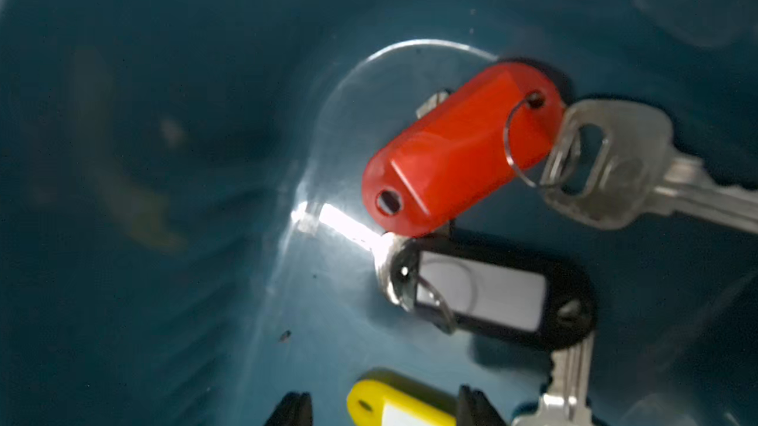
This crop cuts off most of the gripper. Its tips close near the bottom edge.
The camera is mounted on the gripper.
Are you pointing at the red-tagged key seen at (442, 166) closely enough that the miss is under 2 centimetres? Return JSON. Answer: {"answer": false}
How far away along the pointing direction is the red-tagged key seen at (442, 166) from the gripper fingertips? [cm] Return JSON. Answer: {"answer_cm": 1.5}
